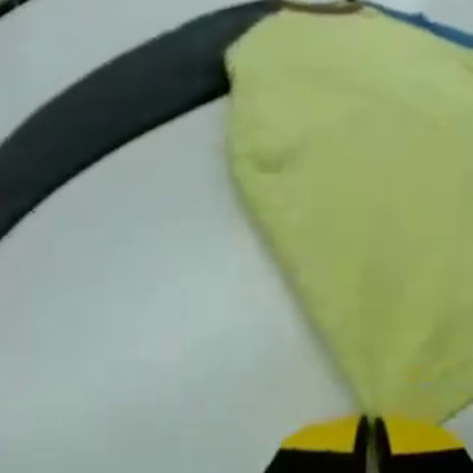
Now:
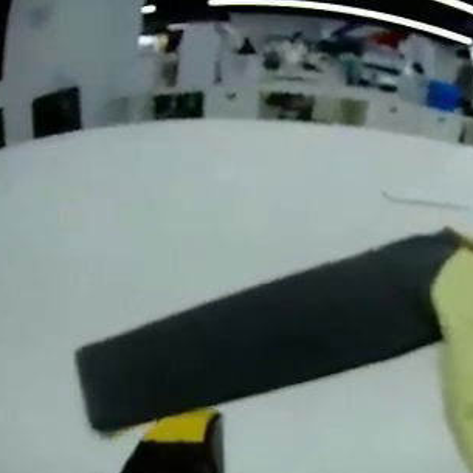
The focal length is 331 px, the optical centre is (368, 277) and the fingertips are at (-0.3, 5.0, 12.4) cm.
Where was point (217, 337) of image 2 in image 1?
out of view
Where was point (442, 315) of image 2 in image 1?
[235, 68]
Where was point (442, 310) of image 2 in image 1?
[236, 64]
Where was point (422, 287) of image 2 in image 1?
[218, 47]
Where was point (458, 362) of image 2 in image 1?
[242, 108]
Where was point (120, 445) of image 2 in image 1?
out of view
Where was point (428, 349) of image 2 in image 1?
[212, 104]
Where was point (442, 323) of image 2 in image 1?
[233, 75]
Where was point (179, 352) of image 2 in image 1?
out of view
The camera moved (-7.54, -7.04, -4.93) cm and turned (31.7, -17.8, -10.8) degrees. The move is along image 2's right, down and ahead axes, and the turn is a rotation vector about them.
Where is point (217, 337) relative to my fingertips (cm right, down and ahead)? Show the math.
Match in image 1: out of view, so can't triangulate
Depth: about 24.3 cm
Right of the camera: about -12.1 cm
Down from the camera: about 4.8 cm
From the fingertips = (right, down, depth) - fingertips = (-12.1, 4.8, 24.3) - (-0.3, 5.0, 12.4) = (-11.8, -0.2, 11.9) cm
Between the fingers? no
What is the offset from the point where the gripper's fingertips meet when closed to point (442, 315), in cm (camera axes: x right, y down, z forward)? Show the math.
Match in image 1: (235, 68)
Lens distortion: too large to triangulate
Depth: about 30.8 cm
Right of the camera: about 7.1 cm
Down from the camera: about 3.6 cm
From the fingertips = (right, down, depth) - fingertips = (7.1, 3.6, 30.8) - (-0.3, 5.0, 12.4) = (7.4, -1.4, 18.4) cm
Between the fingers? no
